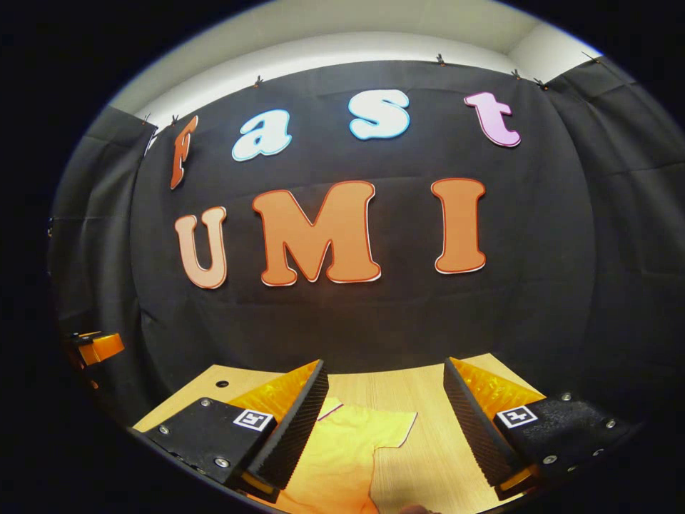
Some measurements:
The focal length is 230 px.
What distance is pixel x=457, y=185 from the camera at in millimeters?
around 557 millimetres
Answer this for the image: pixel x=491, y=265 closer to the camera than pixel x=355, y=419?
no
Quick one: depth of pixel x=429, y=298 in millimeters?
around 621 millimetres
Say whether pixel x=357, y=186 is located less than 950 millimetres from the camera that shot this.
yes
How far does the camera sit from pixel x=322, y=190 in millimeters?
around 610 millimetres
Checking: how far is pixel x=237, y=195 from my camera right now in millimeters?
around 648 millimetres
